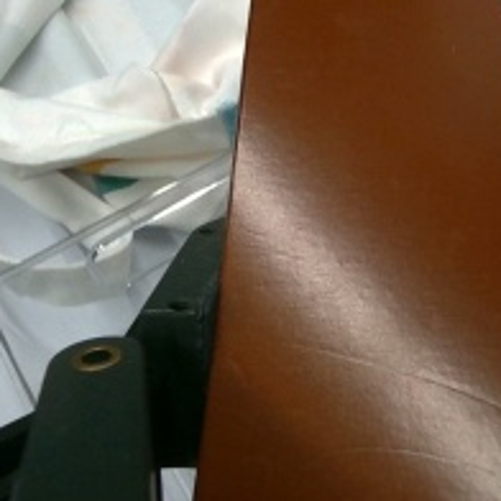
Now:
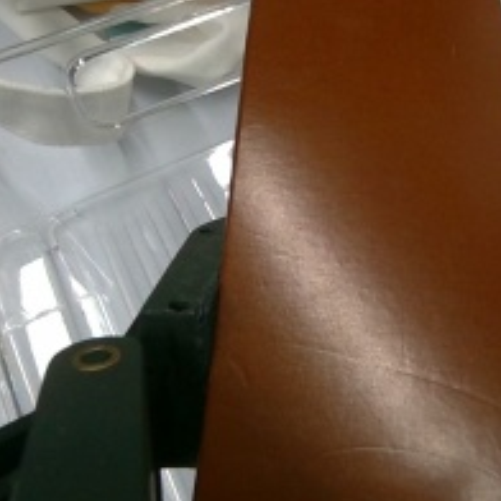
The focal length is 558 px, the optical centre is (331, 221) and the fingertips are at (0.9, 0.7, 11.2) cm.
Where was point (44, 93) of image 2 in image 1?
[67, 268]
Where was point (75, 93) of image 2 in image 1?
[92, 262]
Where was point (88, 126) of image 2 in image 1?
[103, 287]
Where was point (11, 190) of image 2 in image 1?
[38, 344]
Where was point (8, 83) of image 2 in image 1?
[39, 266]
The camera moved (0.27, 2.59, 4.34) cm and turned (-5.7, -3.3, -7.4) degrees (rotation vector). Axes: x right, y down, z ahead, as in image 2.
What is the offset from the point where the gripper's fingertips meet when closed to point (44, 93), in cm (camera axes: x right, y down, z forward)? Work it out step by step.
In image 1: (67, 268)
Lens distortion: small
With the camera's turn undone = (67, 268) rotated by (5.7, 3.3, 7.4) degrees = (105, 181)
Parallax in y = 181 - 93 = 88 px
Pixels from centre = 181 - 221 = -40 px
Depth = (focal length * move down - pixels from centre * move ahead) / parallax = (558 * 2.59 - (-40) * 4.34) / 88 = (1445.22 - (-173.6)) / 88 = 1618.82 / 88 = 18.4 cm
Right of the camera = (x - centre x) * depth / focal length = (44 - 331) * 18.4 / 558 = -9.5 cm
Down from the camera = (y - centre y) * depth / focal length = (93 - 221) * 18.4 / 558 = -4.2 cm
Offset = (right, down, depth) - fingertips = (-9.5, -4.2, 18.4) - (0.9, 0.7, 11.2) = (-10.4, -4.9, 7.2) cm
Between the fingers? no
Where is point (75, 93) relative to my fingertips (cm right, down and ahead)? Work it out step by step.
In image 1: (92, 262)
Lens distortion: small
With the camera's turn undone = (92, 262) rotated by (5.7, 3.3, 7.4) degrees = (129, 178)
Parallax in y = 178 - 93 = 85 px
Pixels from centre = 178 - 221 = -43 px
Depth = (focal length * move down - pixels from centre * move ahead) / parallax = (558 * 2.59 - (-43) * 4.34) / 85 = (1445.22 - (-186.62)) / 85 = 1631.84 / 85 = 19.2 cm
Right of the camera = (x - centre x) * depth / focal length = (75 - 331) * 19.2 / 558 = -8.8 cm
Down from the camera = (y - centre y) * depth / focal length = (93 - 221) * 19.2 / 558 = -4.4 cm
Offset = (right, down, depth) - fingertips = (-8.8, -4.4, 19.2) - (0.9, 0.7, 11.2) = (-9.7, -5.1, 8.0) cm
Between the fingers? no
